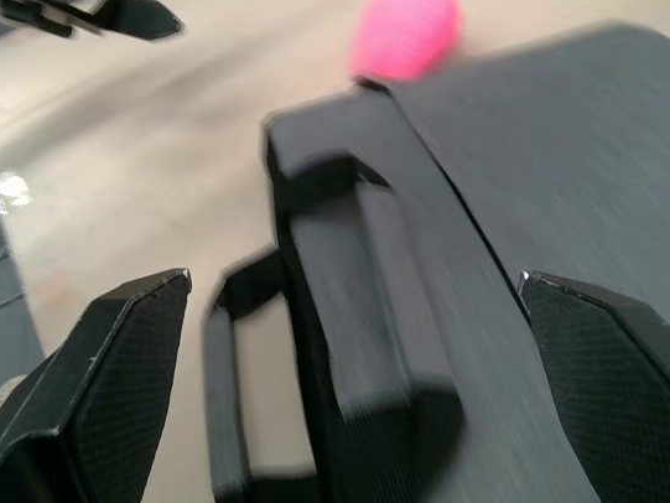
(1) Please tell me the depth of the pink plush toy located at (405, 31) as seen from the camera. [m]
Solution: Approximately 0.350 meters
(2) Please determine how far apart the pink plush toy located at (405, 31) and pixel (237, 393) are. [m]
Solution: Approximately 0.274 meters
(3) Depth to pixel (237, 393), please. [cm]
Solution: Approximately 23.5 centimeters
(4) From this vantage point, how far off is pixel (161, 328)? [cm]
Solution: Approximately 8.4 centimeters
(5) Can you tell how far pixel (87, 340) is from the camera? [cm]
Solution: Approximately 6.7 centimeters
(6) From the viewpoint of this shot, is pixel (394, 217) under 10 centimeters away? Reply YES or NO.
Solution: NO
